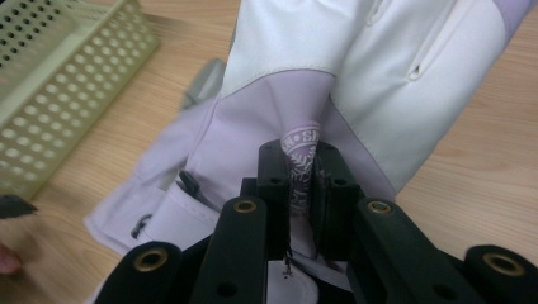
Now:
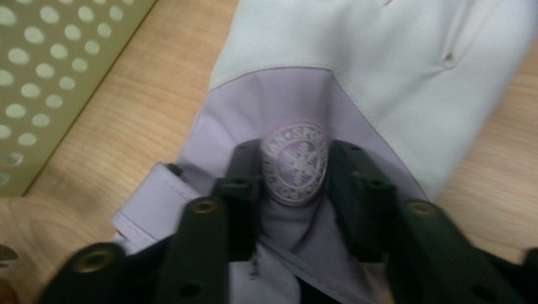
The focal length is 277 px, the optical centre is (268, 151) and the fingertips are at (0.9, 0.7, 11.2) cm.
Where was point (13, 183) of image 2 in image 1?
[25, 191]
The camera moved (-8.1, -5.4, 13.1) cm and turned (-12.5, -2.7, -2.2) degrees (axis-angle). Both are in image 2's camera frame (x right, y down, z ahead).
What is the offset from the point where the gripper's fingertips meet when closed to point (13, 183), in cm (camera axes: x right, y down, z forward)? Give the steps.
Same point in image 1: (25, 191)
Lens distortion: small
Corrected for the turn = (25, 191) rotated by (12.5, 2.7, 2.2) degrees = (48, 121)
Disparity in y = 121 − 183 = -62 px
Pixels from centre = 121 − 151 = -30 px
Depth = (focal length × move down − pixels from centre × move ahead) / disparity = (277 × (-5.4) − (-30) × 13.1) / (-62) = (-1495.8 − (-393)) / (-62) = -1102.8 / (-62) = 17.8 cm
Right of the camera ≈ -16.6 cm
Down from the camera ≈ 2.1 cm
Offset = (right, down, depth) − fingertips = (-16.6, 2.1, 17.8) − (0.9, 0.7, 11.2) = (-17.5, 1.4, 6.6) cm
Would the fingertips close on that exact spot? no
